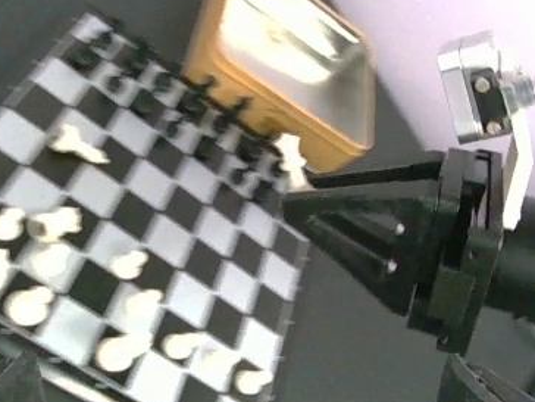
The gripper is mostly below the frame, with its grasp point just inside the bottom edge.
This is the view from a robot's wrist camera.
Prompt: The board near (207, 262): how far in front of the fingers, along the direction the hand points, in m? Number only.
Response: 0.289

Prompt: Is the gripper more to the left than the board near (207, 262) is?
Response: No.

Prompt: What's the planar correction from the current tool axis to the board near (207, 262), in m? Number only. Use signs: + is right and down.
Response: [-0.028, 0.160]

